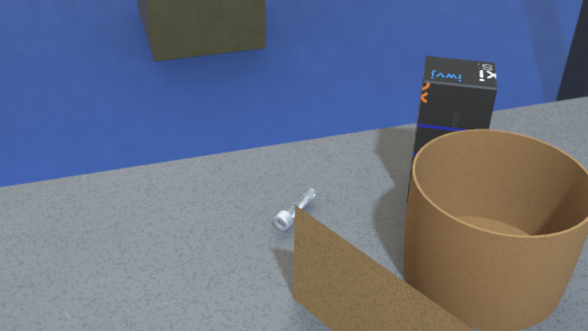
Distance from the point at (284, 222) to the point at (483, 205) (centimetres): 10 cm
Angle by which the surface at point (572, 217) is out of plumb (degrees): 1 deg
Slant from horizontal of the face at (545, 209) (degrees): 88 deg
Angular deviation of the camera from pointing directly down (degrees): 55 deg
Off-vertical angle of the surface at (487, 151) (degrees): 0 deg
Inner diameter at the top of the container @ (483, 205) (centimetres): 8 cm
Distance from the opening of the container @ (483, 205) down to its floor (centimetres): 5 cm
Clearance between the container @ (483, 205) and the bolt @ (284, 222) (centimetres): 6 cm
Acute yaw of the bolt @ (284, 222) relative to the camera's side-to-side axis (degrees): 59 deg
